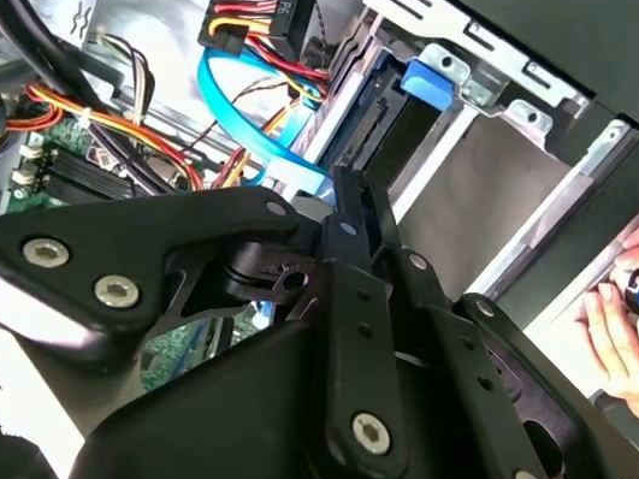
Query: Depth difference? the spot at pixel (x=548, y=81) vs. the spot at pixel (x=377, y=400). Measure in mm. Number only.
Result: 73
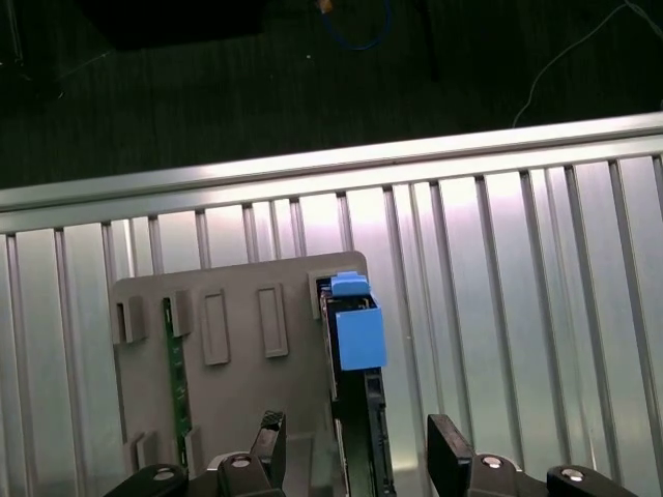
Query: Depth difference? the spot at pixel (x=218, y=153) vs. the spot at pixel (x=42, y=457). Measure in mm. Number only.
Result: 825
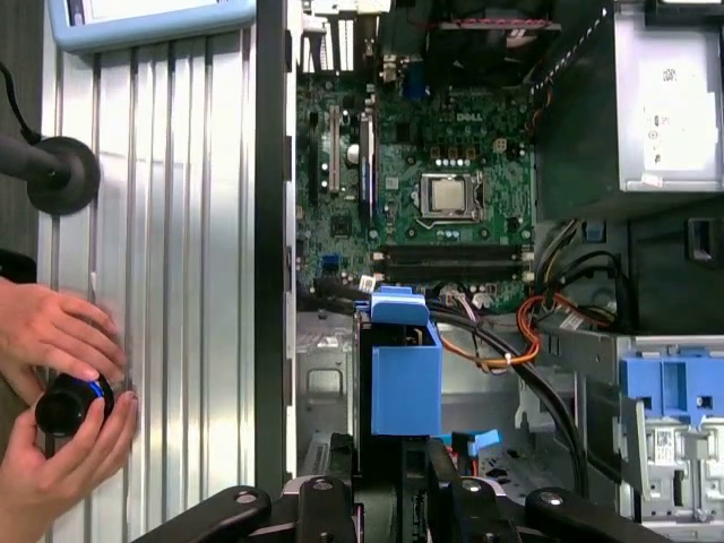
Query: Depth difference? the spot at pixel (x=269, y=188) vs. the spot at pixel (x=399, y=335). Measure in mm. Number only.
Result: 168
